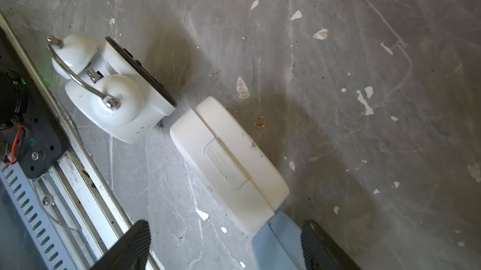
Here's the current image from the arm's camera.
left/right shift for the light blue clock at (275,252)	Right: 36 mm
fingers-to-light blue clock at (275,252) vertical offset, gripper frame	Down: 52 mm
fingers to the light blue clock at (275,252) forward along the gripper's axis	22 mm
